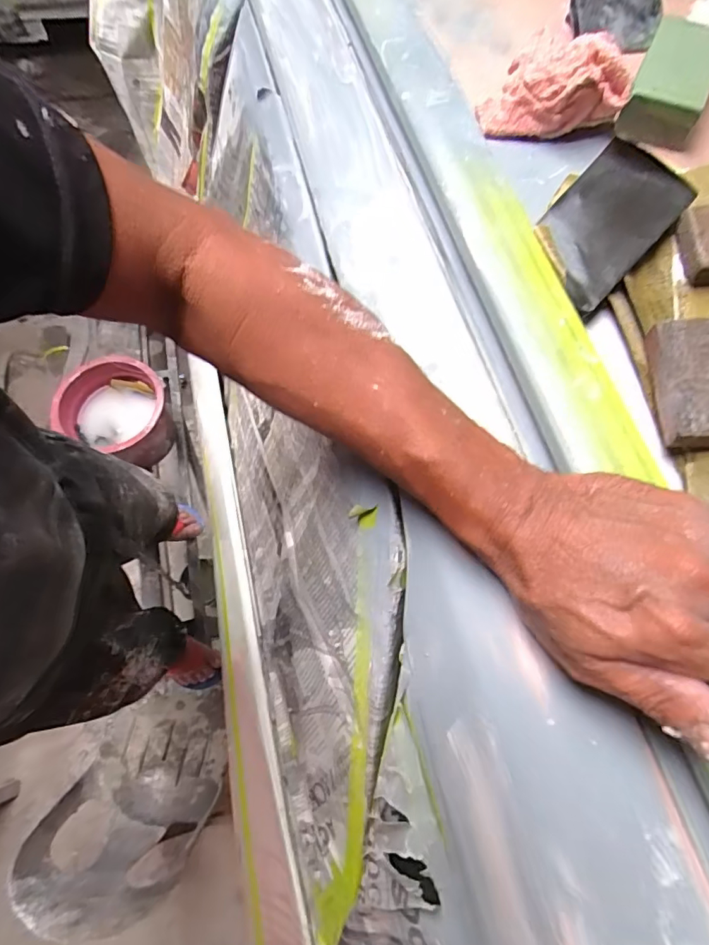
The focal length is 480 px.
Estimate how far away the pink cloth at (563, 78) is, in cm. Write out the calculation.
Edge pixels: (477, 105), (625, 105)
Real size ≈ 11.2 cm
Size in pixels = 625 - 477 = 148 px
Depth = focal length * real size / size in pixels = 480 * 11.2 / 148 = 36.3 cm
